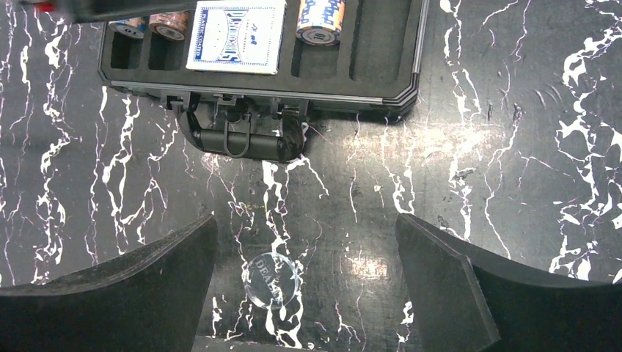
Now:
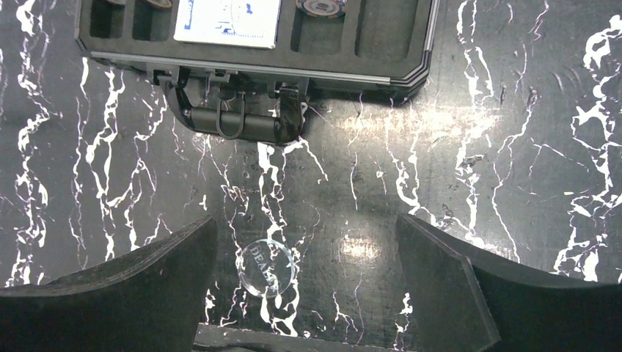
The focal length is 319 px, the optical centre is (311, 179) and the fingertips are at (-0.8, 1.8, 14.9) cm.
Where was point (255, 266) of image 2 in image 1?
[261, 279]
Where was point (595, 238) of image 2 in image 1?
[586, 246]
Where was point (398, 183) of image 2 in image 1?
[395, 196]
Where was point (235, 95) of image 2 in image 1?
[241, 117]
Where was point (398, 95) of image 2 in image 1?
[392, 114]
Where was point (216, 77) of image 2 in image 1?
[223, 101]
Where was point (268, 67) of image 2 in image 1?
[270, 91]
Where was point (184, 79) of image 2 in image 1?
[194, 103]
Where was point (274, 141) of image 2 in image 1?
[278, 159]
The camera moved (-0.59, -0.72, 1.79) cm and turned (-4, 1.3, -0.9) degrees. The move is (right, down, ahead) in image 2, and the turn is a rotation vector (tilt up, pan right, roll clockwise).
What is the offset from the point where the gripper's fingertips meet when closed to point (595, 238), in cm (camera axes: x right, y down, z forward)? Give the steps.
In image 1: (586, 246)
Lens distortion: small
Without the rotation = (586, 246) rotated by (4, -1.3, 0.9) degrees = (569, 226)
Disparity in x = 569 - 595 = -26 px
Pixels from centre = 569 - 311 = 258 px
Depth = (focal length × move right - pixels from centre × move ahead) / disparity = (319 × (-0.59) - 258 × 1.79) / (-26) = (-188.21 - 461.82) / (-26) = -650.03 / (-26) = 25.0 cm
Right of the camera ≈ 22.6 cm
Down from the camera ≈ 4.7 cm
Offset = (right, down, depth) - fingertips = (22.6, 4.7, 25.0) - (-0.8, 1.8, 14.9) = (23.4, 2.9, 10.1) cm
Would closing now pinch that exact spot? no
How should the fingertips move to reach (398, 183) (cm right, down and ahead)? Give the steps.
In image 1: (395, 196)
Lens distortion: small
Without the rotation = (395, 196) rotated by (4, -1.3, 0.9) degrees = (387, 175)
Disparity in x = 387 - 398 = -11 px
Pixels from centre = 387 - 311 = 76 px
Depth = (focal length × move right - pixels from centre × move ahead) / disparity = (319 × (-0.59) - 76 × 1.79) / (-11) = (-188.21 - 136.04) / (-11) = -324.25 / (-11) = 29.5 cm
Right of the camera = (x - centre x) × depth / focal length = (398 - 311) × 29.5 / 319 = 8.0 cm
Down from the camera = (y - centre y) × depth / focal length = (183 - 179) × 29.5 / 319 = 0.4 cm
Offset = (right, down, depth) - fingertips = (8.0, 0.4, 29.5) - (-0.8, 1.8, 14.9) = (8.8, -1.4, 14.6) cm
Would closing now pinch that exact spot? no
